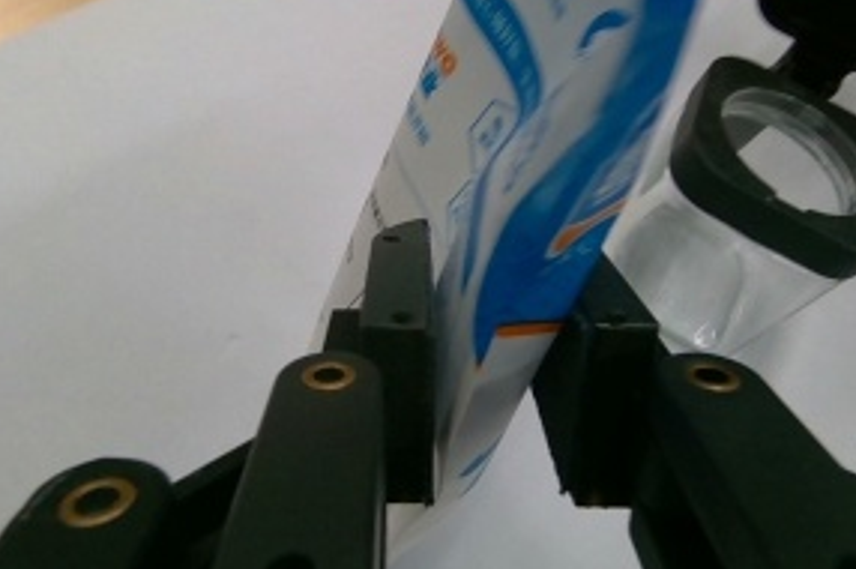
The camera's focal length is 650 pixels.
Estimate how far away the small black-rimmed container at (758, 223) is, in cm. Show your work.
Physical size ≈ 6.3 cm
Edge pixels: (666, 175), (842, 277)
Size in the image = sqrt((842 - 666)^2 + (277 - 175)^2) = 203 px
Distance = focal length * physical size / size in the image = 650 * 6.3 / 203 = 20.2 cm
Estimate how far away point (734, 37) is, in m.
0.409
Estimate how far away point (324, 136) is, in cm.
28.0
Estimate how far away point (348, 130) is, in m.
0.284
